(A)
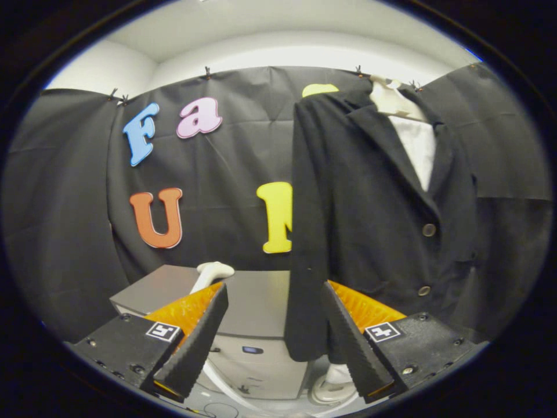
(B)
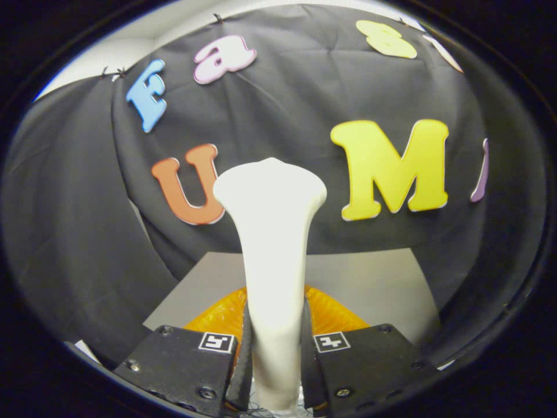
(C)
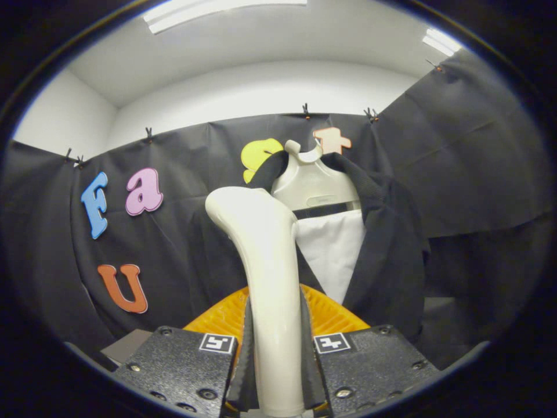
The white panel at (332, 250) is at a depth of 22.2 centimeters.
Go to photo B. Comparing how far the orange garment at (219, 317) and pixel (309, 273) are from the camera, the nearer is the orange garment at (219, 317).
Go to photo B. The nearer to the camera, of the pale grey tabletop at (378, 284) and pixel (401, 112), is the pale grey tabletop at (378, 284).
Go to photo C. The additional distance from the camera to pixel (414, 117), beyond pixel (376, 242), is 33.5 centimeters.
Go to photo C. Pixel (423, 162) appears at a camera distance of 58.6 centimeters.
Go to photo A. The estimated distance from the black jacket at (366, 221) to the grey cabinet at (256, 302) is 32.4 centimeters.
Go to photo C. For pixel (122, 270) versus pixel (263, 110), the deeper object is pixel (263, 110).
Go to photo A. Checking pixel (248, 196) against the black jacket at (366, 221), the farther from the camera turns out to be pixel (248, 196).
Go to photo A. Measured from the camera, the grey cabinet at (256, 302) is 38.9 centimeters away.
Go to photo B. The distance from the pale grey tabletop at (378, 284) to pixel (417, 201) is 31.7 centimeters.
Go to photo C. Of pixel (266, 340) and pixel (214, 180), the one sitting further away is pixel (214, 180).
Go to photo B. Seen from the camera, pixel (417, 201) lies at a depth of 43.8 centimeters.
